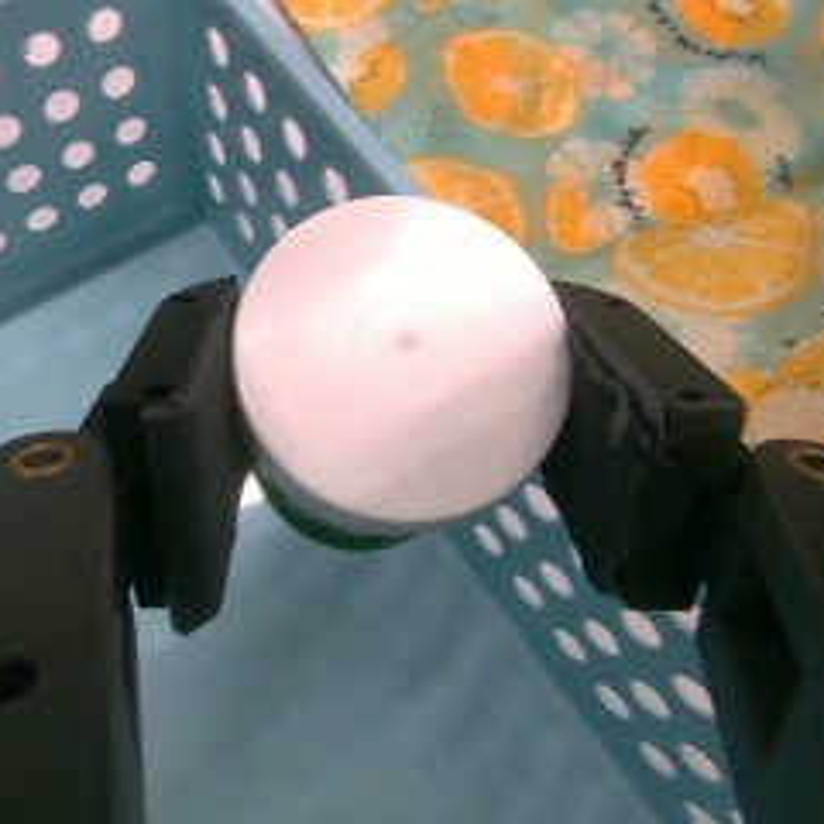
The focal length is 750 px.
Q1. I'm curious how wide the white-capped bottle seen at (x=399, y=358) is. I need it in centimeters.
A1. It's about 3.8 centimeters across.

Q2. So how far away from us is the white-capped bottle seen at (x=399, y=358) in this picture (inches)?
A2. 3.2 inches or so.

